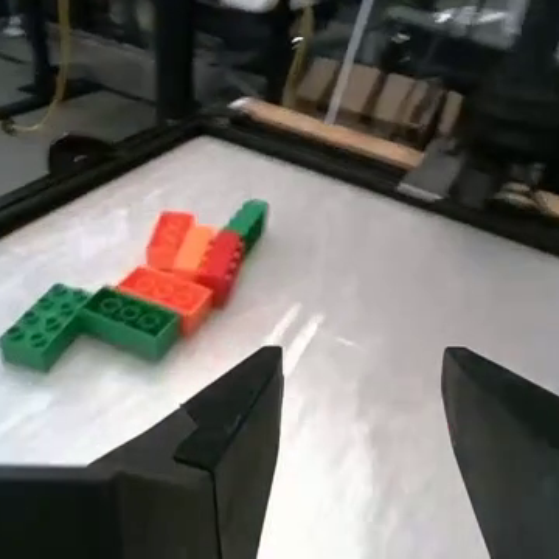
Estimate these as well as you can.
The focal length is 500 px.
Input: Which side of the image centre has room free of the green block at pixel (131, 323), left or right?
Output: Right
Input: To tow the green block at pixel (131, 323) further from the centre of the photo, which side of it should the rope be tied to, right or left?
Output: Left
